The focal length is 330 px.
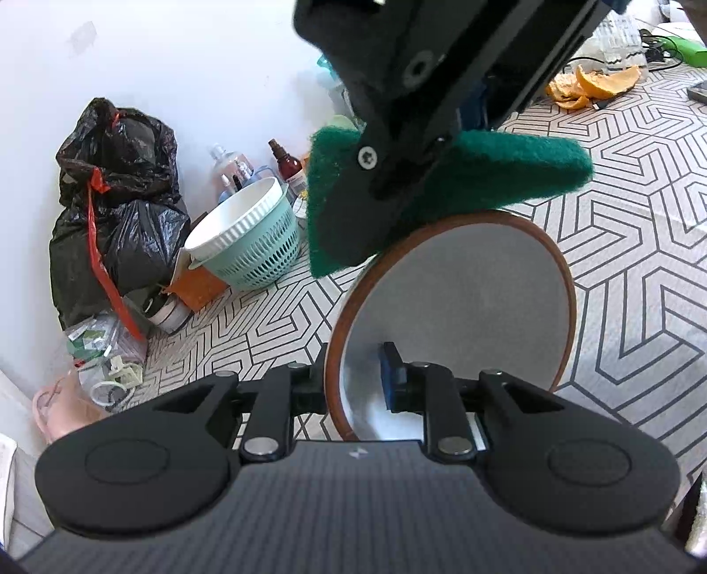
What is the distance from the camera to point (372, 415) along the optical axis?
116 millimetres

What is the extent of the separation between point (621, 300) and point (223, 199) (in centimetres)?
51.8

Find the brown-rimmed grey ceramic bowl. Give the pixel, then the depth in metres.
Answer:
(460, 318), 0.124 metres

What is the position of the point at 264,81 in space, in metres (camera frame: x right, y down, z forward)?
(-0.177, -0.364, 0.536)

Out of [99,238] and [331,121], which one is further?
[331,121]

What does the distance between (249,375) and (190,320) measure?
0.245 meters

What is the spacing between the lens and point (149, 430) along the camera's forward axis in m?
0.057

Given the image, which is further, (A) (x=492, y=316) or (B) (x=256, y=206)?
(B) (x=256, y=206)

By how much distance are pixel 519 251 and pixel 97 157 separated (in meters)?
0.623

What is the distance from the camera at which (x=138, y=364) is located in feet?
1.424

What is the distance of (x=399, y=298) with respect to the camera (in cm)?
11.4

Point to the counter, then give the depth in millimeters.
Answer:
(619, 265), 164 millimeters

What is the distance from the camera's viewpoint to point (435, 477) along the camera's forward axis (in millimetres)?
51

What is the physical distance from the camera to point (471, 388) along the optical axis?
9.1 cm

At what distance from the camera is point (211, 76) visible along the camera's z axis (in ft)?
1.613

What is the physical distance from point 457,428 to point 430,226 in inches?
2.27

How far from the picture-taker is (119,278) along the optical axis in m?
0.404

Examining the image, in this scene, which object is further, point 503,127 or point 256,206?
point 503,127

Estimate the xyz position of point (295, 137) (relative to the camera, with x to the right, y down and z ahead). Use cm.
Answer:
(-12.1, -26.6, 60.1)
